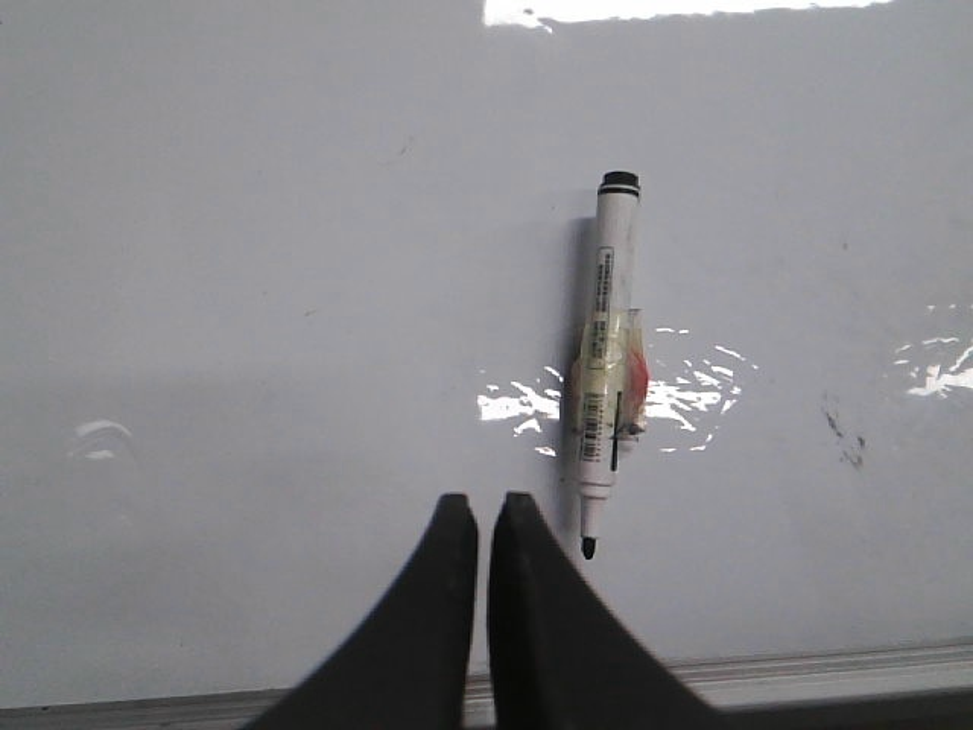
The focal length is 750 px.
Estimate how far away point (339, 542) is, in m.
0.27
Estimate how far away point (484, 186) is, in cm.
29.0
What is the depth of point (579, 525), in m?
0.28
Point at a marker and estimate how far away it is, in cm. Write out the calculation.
Position in the image: (602, 364)
Edges: (587, 558), (619, 172)
Size in pixels = sqrt((619 - 587)**2 + (558 - 172)**2) = 387 px
Physical size ~ 13.7 cm
Distance = focal length * physical size / size in pixels = 750 * 13.7 / 387 = 26.6 cm
